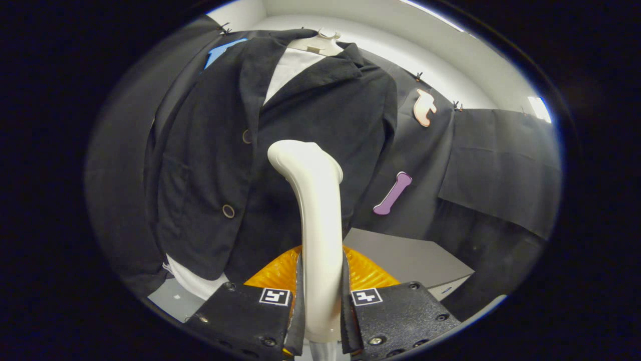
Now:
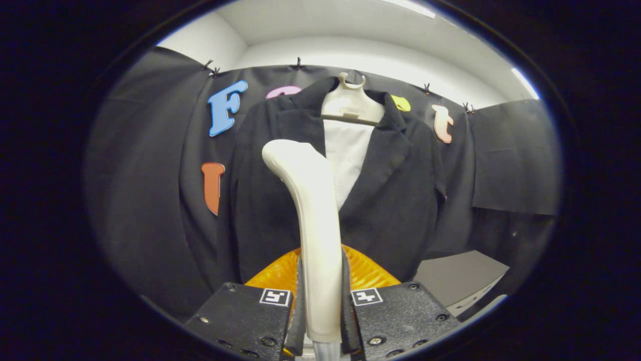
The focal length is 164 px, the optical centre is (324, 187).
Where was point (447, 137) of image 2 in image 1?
[425, 121]
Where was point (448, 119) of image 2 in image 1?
[432, 106]
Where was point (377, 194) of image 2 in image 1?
[295, 93]
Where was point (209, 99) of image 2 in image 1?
[210, 51]
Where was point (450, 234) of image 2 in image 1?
[408, 219]
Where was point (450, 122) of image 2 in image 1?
[433, 110]
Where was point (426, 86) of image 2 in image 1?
[419, 74]
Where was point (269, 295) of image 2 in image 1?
on the gripper
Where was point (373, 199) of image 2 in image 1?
[290, 97]
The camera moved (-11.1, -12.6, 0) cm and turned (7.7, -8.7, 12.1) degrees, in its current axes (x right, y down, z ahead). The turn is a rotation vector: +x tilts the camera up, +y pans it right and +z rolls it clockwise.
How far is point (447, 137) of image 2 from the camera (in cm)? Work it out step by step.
Same point in image 1: (425, 121)
Lens distortion: too large to triangulate
Depth by eye ≈ 69.5 cm
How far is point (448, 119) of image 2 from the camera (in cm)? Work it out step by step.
Same point in image 1: (432, 106)
Lens distortion: too large to triangulate
Depth by eye ≈ 68.7 cm
